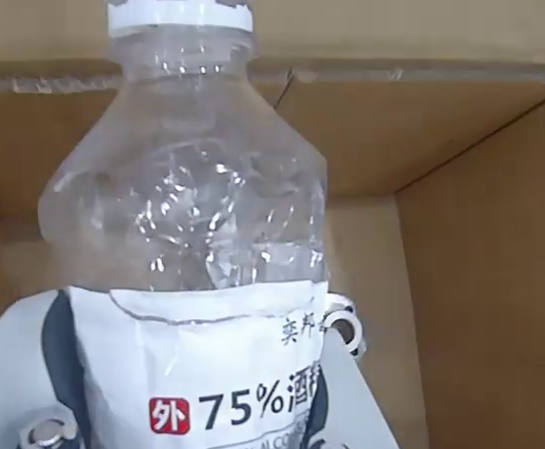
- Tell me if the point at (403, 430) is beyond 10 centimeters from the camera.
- Yes.
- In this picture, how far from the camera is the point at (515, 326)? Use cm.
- About 28.6 centimeters.
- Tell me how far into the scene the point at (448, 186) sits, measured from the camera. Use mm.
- About 340 millimeters.
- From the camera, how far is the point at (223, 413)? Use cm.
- About 8.4 centimeters.
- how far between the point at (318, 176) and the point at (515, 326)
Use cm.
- About 23.4 centimeters.
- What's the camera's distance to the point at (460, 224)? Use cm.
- About 33.0 centimeters.
